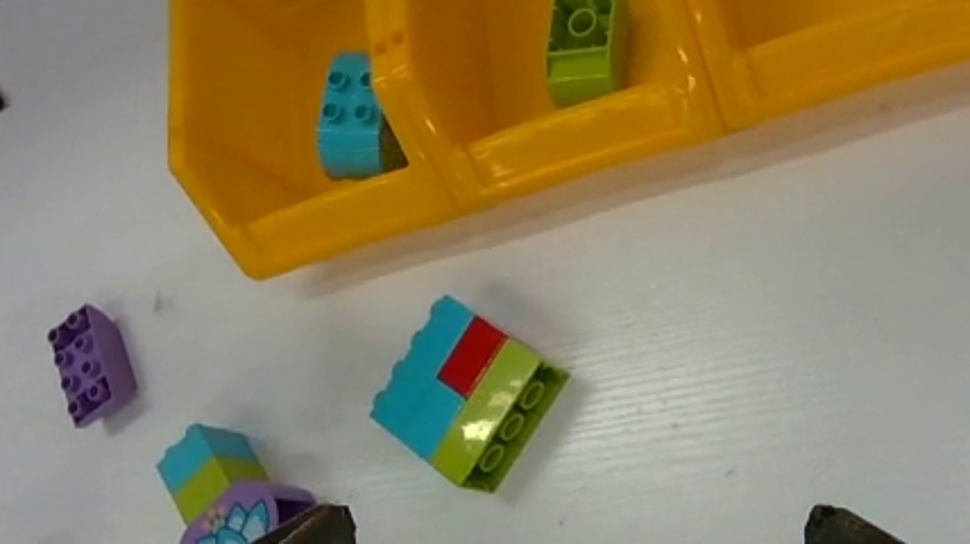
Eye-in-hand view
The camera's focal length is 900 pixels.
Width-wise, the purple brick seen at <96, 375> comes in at 1.4 inches.
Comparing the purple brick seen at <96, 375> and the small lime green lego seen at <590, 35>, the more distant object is the purple brick.
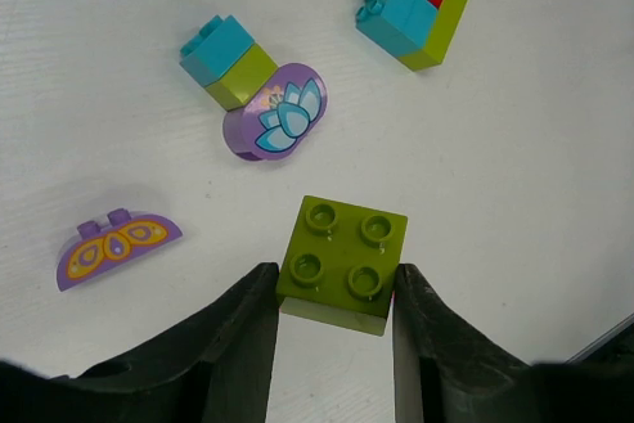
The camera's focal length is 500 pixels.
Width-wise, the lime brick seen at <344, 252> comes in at 1.2 inches.
